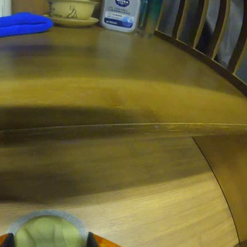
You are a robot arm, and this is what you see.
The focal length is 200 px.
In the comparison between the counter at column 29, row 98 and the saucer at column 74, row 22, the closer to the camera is the counter.
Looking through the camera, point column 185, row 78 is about 200 mm away.
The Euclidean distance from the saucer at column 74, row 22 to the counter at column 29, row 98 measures 220 mm.
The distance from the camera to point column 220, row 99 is 188 mm.
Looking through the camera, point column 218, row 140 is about 261 mm away.
